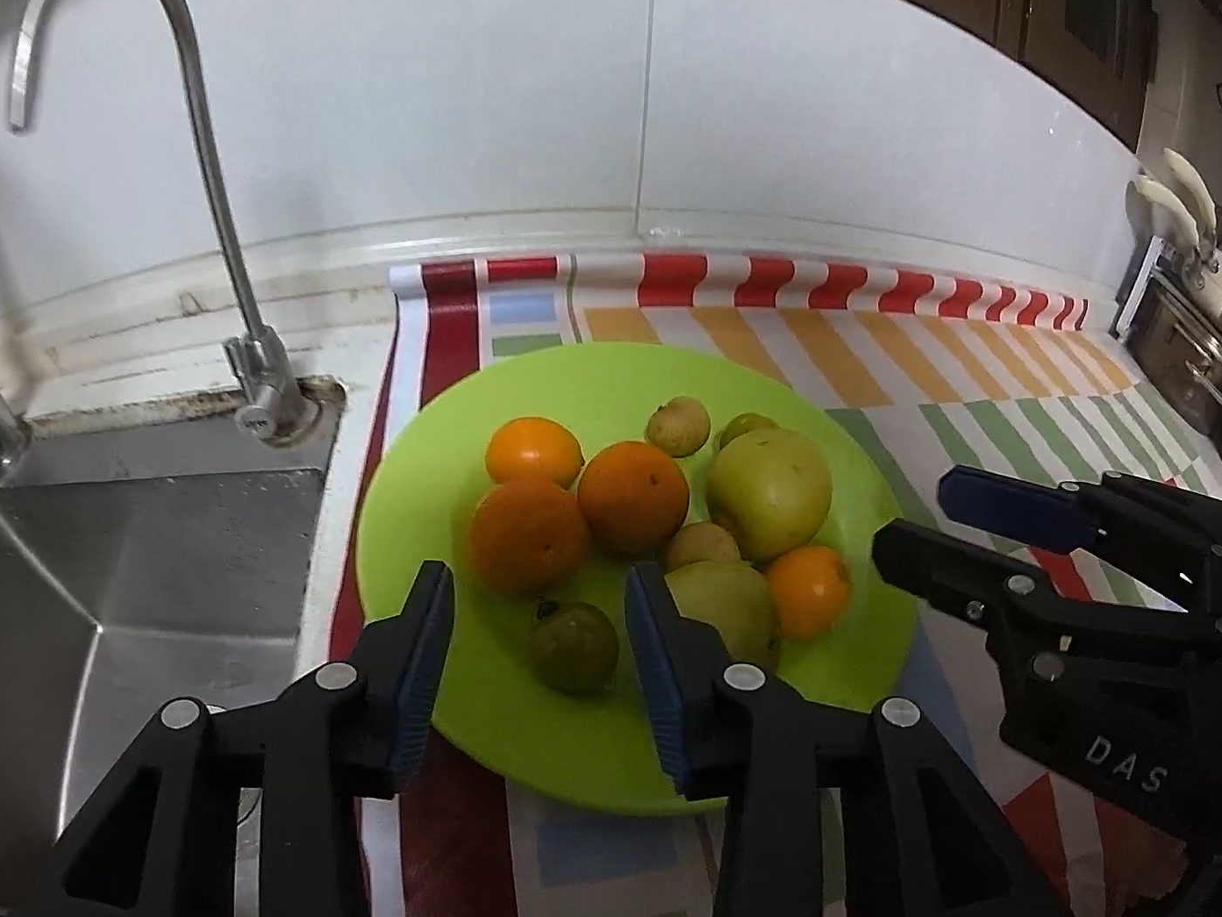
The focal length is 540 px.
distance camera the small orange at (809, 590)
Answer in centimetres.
15.7 centimetres
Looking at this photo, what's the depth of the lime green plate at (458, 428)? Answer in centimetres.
23.3 centimetres
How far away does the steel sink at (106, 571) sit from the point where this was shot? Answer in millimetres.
306 millimetres
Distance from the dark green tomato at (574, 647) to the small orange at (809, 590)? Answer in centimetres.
8.0 centimetres
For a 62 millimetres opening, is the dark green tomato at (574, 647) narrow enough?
yep
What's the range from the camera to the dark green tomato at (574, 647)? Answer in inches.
5.9 inches
